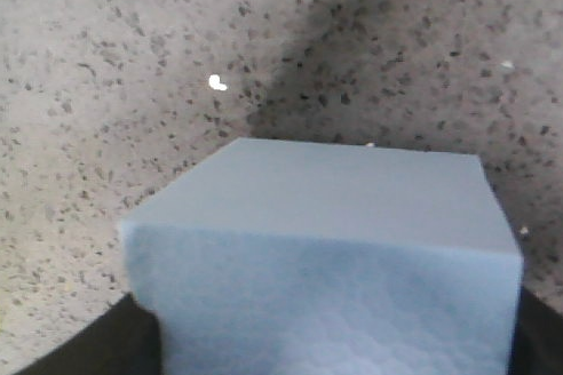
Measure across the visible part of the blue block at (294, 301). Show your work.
Real size ≈ 5.7 cm
Edge pixels: (139, 301), (516, 301)
Size in the image = 516 - 139 = 377 px
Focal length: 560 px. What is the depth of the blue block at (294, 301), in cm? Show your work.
Distance = focal length · real size / size in the image = 560 · 5.7 / 377 = 8.5 cm
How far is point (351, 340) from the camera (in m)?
0.084
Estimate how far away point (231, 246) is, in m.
0.083
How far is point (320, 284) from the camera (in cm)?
8.3
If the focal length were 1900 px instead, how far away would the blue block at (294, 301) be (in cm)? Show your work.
Distance = focal length · real size / size in the image = 1900 · 5.7 / 377 = 28.7 cm
